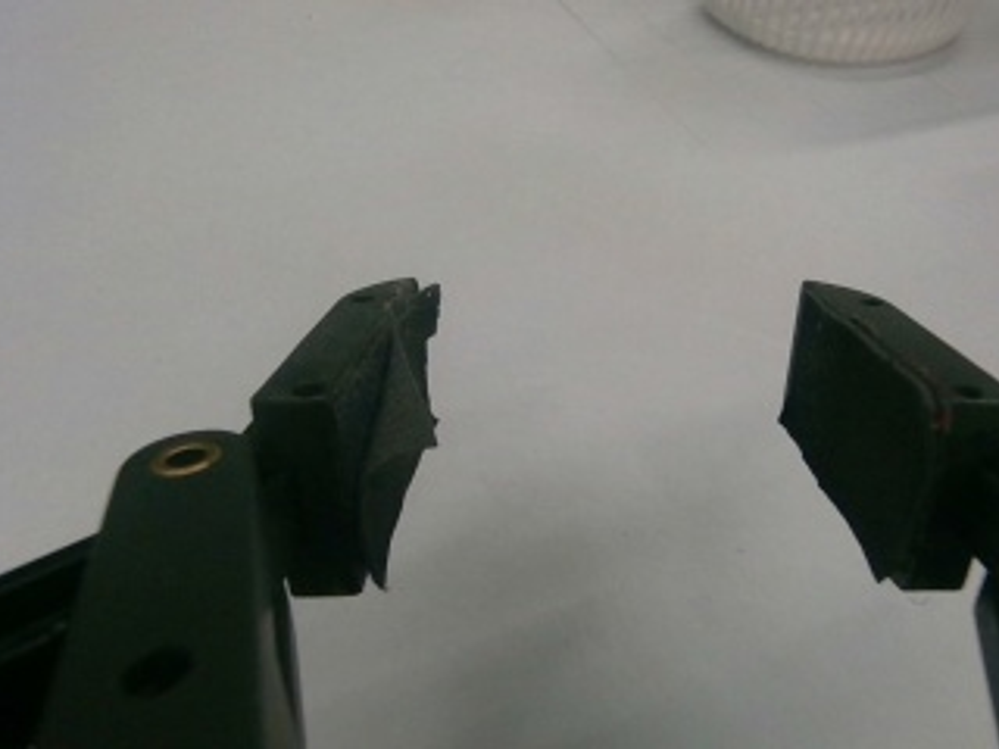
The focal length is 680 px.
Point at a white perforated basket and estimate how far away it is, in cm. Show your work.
Position in the image: (903, 35)
Opposite edges: (738, 31), (956, 31)
Span in the image = 956 - 738 = 218 px
Physical span: about 9.2 cm
Distance = focal length * physical span / span in the image = 680 * 9.2 / 218 = 28.7 cm
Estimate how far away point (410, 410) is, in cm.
9.4
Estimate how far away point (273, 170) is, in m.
0.213
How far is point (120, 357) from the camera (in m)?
0.162
